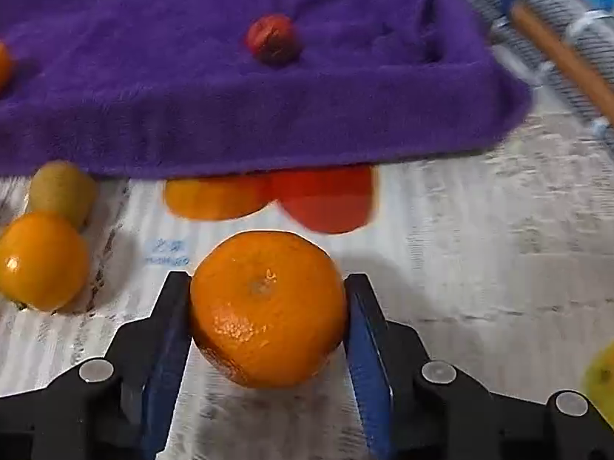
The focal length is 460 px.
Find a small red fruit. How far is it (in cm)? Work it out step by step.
Pixel: (271, 39)
Opposite edges: (248, 47), (296, 34)
Span in the image = √((296 - 248)² + (47 - 34)²) = 50 px
Actual span ≈ 2.4 cm
Distance = focal length · actual span / span in the image = 460 · 2.4 / 50 = 22.1 cm
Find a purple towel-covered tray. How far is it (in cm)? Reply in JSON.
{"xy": [185, 102], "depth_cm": 16.3}
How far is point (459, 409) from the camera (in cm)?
6.5
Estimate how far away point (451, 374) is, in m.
0.075
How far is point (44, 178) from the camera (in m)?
0.158
